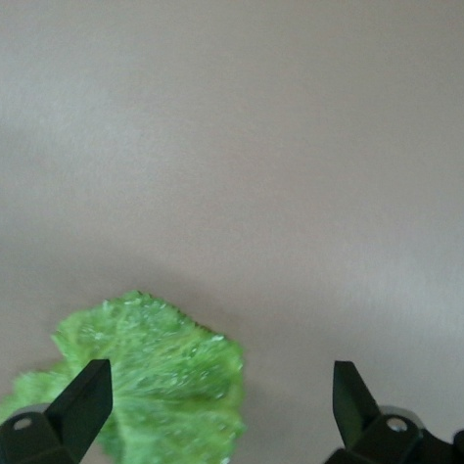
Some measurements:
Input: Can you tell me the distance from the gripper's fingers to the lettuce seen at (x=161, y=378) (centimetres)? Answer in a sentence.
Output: The lettuce seen at (x=161, y=378) is 8.2 cm away.
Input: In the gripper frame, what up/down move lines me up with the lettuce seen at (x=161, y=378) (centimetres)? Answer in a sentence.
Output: You'd move 2.9 cm down.
